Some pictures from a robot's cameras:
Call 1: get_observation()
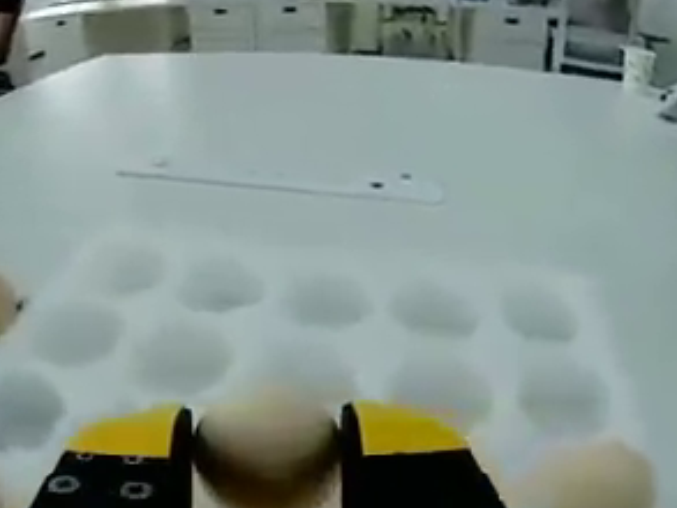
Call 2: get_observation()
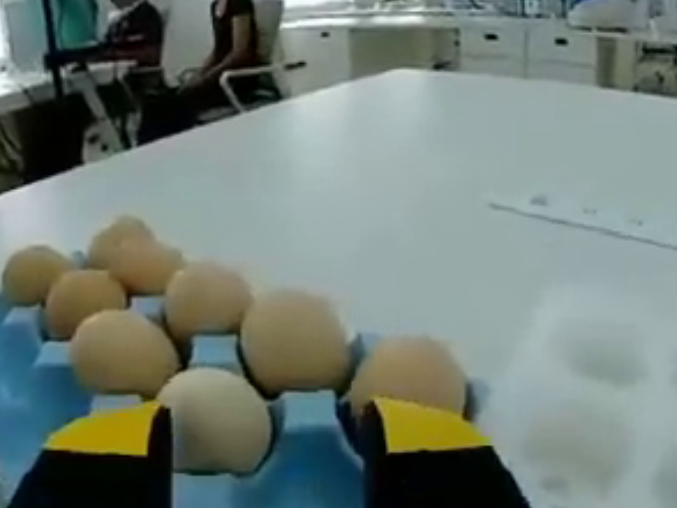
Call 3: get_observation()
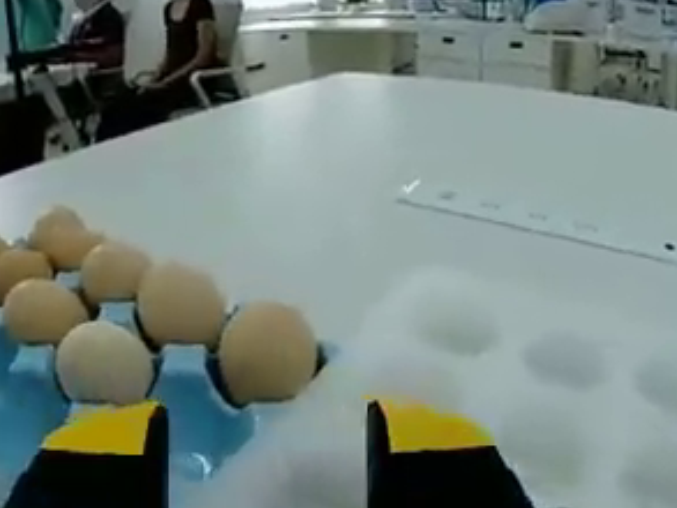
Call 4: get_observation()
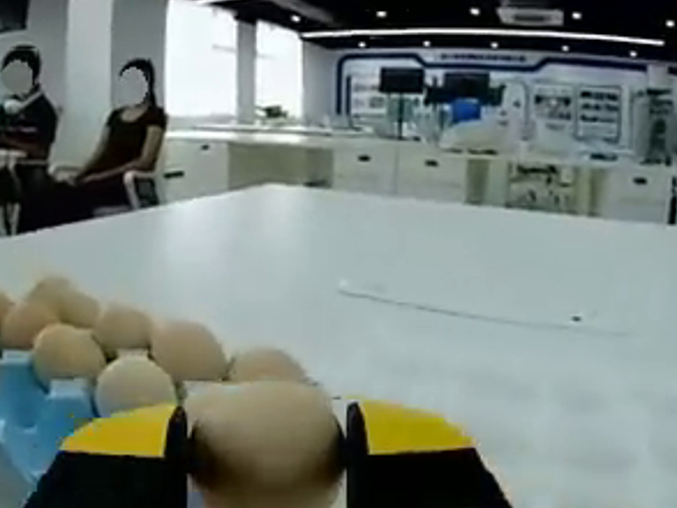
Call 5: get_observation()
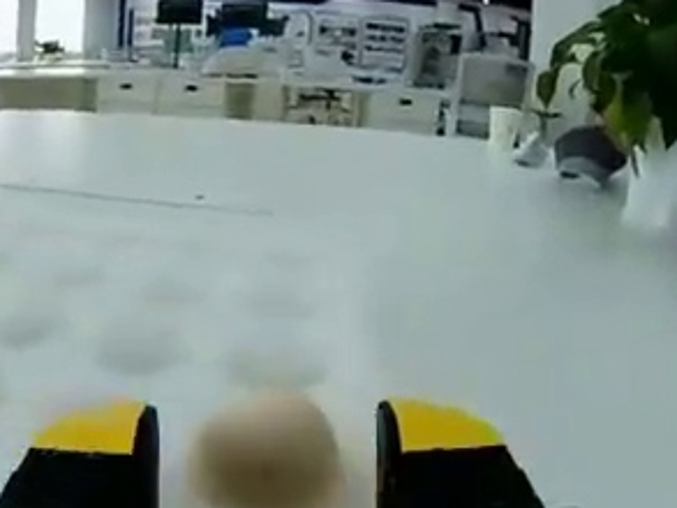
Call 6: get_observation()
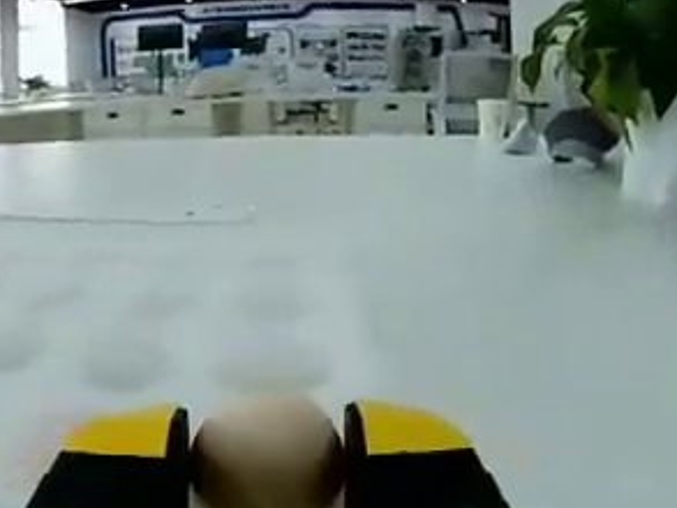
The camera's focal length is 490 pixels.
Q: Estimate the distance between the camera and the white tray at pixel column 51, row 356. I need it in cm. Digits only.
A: 16
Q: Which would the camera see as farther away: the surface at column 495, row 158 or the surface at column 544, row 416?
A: surface at column 495, row 158
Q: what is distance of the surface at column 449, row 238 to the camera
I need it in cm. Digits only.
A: 40
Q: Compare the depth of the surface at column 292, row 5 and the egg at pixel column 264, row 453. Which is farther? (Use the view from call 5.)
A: surface at column 292, row 5
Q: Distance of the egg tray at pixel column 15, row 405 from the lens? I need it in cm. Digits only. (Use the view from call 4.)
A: 21
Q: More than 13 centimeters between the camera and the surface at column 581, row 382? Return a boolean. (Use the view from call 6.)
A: True
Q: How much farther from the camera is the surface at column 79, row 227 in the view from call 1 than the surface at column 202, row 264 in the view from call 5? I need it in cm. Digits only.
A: 8
